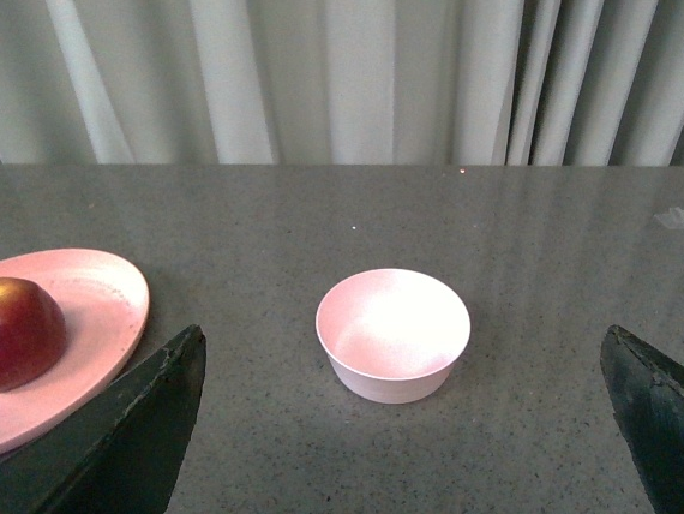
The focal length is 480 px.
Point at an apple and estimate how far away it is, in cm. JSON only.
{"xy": [23, 336], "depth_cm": 35.5}
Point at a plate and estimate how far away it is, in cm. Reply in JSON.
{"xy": [101, 292], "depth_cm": 46.2}
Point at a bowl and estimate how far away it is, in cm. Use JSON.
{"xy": [391, 327], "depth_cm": 42.7}
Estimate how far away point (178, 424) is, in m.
0.087
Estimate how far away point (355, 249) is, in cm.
53.4
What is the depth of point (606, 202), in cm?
62.8
